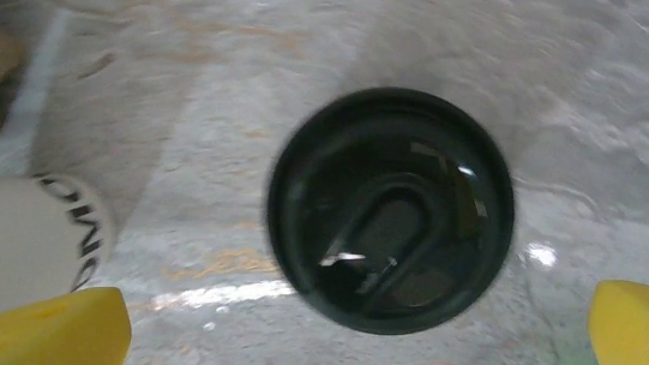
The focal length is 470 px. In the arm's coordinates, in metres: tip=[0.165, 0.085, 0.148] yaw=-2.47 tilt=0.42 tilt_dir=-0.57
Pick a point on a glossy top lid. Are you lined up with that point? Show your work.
Glossy top lid: at (391, 204)
Spot straight below the gripper: (385, 231)
Offset right in the picture ~ 0.002 m
Offset up in the picture ~ 0.009 m
Picture right, in the arm's axes = (cos(yaw), sin(yaw)) = (cos(-2.47), sin(-2.47)) = (-0.783, -0.622)
Picture up, in the arm's axes = (-sin(yaw), cos(yaw)) = (0.622, -0.783)
Move = offset right * picture right + offset up * picture up = 0.002 * (-0.783, -0.622) + 0.009 * (0.622, -0.783) = (0.004, -0.008) m
Goal = tip + move = (0.165, 0.085) + (0.004, -0.008) = (0.169, 0.077) m
Distance to move = sqrt(0.004**2 + (-0.008)**2) = 0.009 m
Lined up (within 0.02 m)? 0.009 < 0.02, so yes
